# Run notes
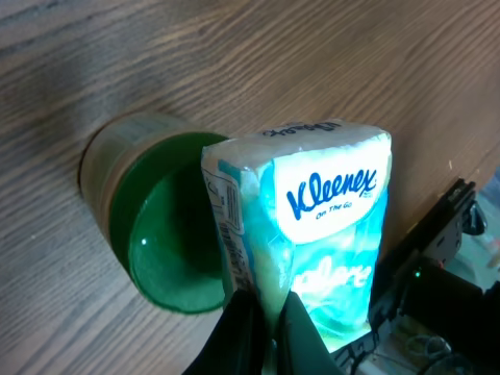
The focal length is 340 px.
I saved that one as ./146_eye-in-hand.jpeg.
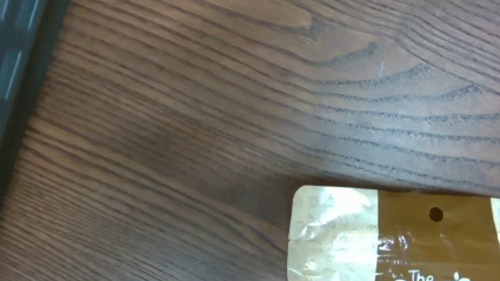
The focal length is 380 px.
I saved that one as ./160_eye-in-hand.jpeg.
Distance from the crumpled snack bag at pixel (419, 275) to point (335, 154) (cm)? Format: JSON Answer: {"result_cm": 8.0}
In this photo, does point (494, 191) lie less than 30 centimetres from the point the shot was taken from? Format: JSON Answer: {"result": true}
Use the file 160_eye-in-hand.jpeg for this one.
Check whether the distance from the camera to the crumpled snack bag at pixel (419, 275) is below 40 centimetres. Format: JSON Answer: {"result": true}
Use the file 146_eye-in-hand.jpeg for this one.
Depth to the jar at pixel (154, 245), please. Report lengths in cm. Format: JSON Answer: {"result_cm": 11.1}
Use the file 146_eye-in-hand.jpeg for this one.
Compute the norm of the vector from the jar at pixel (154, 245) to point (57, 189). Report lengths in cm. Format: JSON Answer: {"result_cm": 8.4}
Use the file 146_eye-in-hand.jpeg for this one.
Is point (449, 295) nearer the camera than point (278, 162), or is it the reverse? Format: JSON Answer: {"result": "point (278, 162)"}
